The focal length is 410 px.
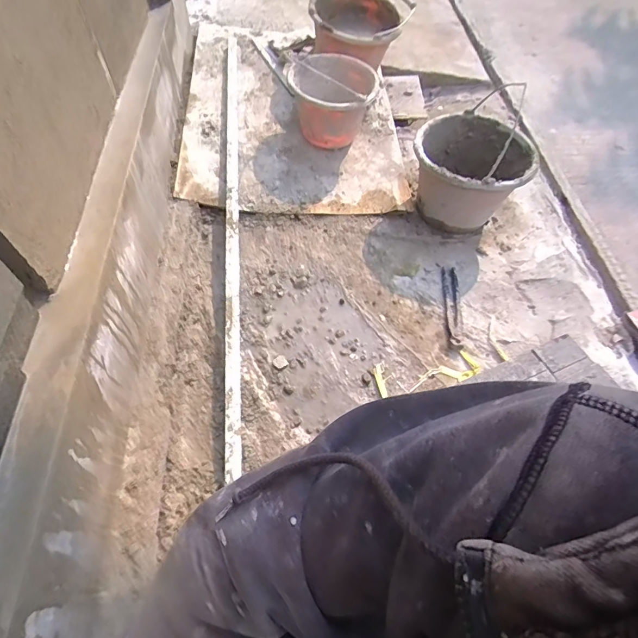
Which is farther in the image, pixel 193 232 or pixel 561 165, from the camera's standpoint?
pixel 561 165

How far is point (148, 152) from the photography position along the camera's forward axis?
0.833 meters

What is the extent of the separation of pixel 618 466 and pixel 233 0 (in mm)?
1822

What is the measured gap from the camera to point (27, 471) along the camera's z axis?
0.450 m

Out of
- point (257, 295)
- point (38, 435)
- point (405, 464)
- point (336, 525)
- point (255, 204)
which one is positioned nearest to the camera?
point (405, 464)

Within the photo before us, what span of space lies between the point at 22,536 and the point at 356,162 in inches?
40.27

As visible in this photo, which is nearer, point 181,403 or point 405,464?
point 405,464

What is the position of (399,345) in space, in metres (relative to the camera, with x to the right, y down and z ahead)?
(0.166, 0.054, 0.838)

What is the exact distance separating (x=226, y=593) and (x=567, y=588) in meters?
0.211

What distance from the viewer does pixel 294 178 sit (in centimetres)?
105.1

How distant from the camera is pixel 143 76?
0.887 metres

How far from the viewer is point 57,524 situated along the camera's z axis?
18.15 inches

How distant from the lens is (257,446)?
727 mm

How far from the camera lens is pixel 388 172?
3.535ft

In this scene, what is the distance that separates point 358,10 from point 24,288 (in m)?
1.166

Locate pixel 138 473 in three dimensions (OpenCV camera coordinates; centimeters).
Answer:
(-28.1, 24.1, 63.4)

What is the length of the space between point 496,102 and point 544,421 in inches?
58.66

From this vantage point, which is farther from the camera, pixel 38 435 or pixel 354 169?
pixel 354 169

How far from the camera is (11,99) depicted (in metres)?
0.508

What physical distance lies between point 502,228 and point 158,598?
3.412 feet

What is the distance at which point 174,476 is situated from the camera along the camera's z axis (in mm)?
685

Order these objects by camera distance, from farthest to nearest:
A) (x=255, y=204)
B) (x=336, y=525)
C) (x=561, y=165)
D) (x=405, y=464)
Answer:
(x=561, y=165), (x=255, y=204), (x=336, y=525), (x=405, y=464)

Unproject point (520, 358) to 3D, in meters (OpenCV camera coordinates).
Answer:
(0.397, 0.079, 0.800)
